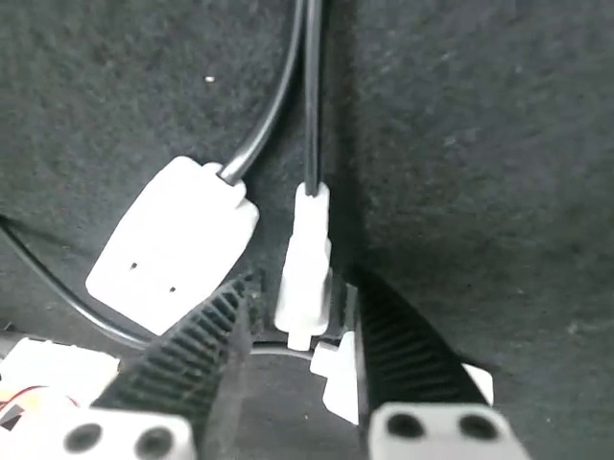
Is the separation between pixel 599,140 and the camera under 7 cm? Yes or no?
no
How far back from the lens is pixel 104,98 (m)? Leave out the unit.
0.106
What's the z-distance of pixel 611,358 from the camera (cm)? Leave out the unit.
12.5
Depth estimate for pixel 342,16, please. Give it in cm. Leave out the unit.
8.3
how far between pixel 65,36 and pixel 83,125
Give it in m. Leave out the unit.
0.022
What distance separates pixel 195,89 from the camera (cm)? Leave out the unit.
9.9
